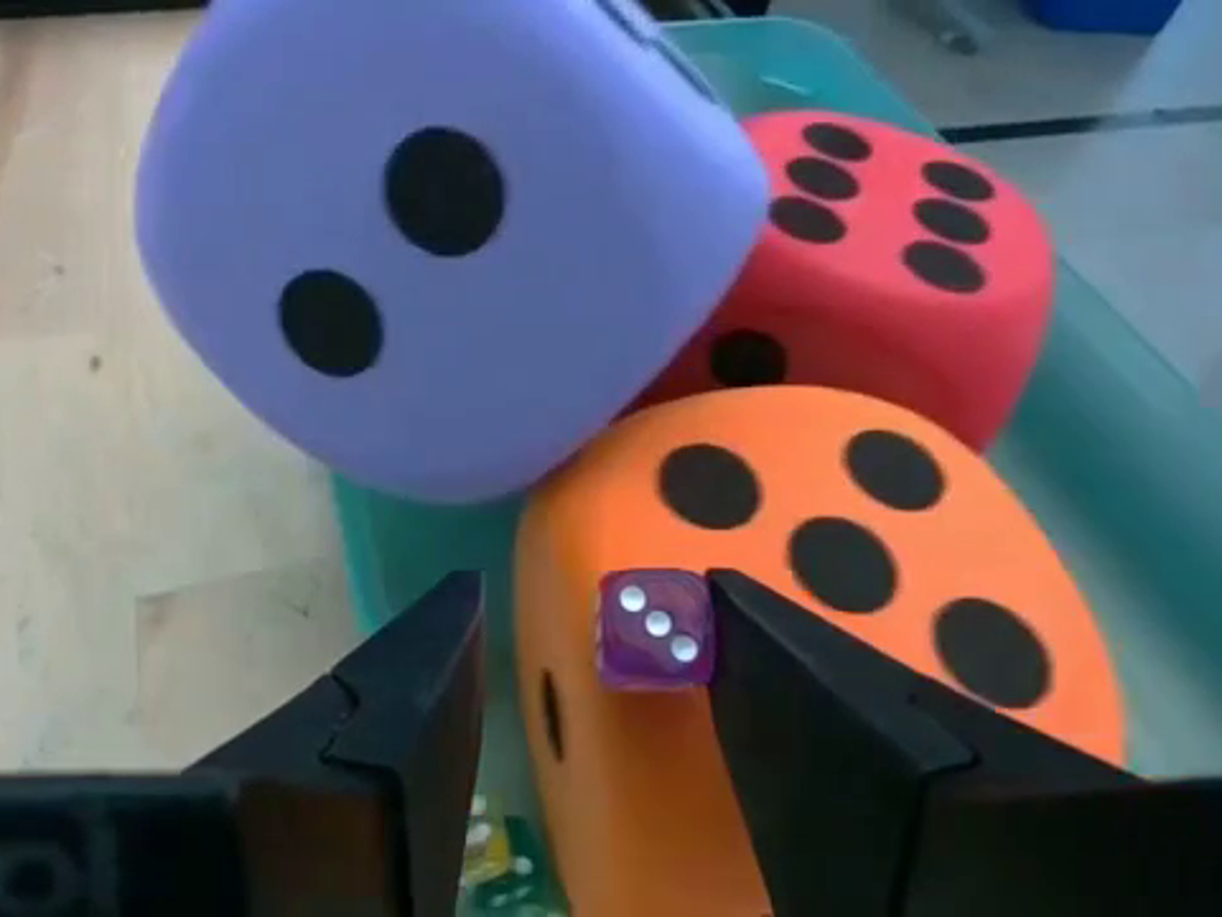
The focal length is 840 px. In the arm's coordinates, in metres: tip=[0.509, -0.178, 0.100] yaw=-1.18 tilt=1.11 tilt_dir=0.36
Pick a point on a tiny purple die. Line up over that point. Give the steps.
Tiny purple die: at (655, 622)
Going straight down, the gripper lands at: (572, 680)
Gap right in the picture ≈ 0.006 m
Gap up in the picture ≈ -0.006 m, after correcting for the viewing angle (in raw pixels, the point is above the landing spot)
Picture right, in the arm's axes = (cos(yaw), sin(yaw)) = (cos(-1.18), sin(-1.18)) = (0.381, -0.925)
Picture up, in the arm's axes = (-sin(yaw), cos(yaw)) = (0.925, 0.381)
Move = gap right · picture right + gap up · picture up = 0.006 · (0.381, -0.925) + (-0.006) · (0.925, 0.381) = (-0.003, -0.008) m
New position = tip + move = (0.509, -0.178) + (-0.003, -0.008) = (0.506, -0.186) m
Length of the move = √((-0.003)² + (-0.008)²) = 0.009 m
Lined up before the move (within 0.02 m)? 0.009 < 0.02, so yes
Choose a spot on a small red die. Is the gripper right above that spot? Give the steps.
Small red die: at (889, 296)
Going straight down, the gripper lands at: (572, 680)
Gap right in the picture ≈ 0.064 m
Gap up in the picture ≈ 0.075 m
Picture right, in the arm's axes = (cos(yaw), sin(yaw)) = (cos(-1.18), sin(-1.18)) = (0.381, -0.925)
Picture up, in the arm's axes = (-sin(yaw), cos(yaw)) = (0.925, 0.381)
Move = gap right · picture right + gap up · picture up = 0.064 · (0.381, -0.925) + 0.075 · (0.925, 0.381) = (0.094, -0.031) m
New position = tip + move = (0.509, -0.178) + (0.094, -0.031) = (0.603, -0.209) m
Length of the move = √(0.094² + (-0.031)²) = 0.099 m
Lined up (within 0.02 m)? 0.099 ≥ 0.02, so no
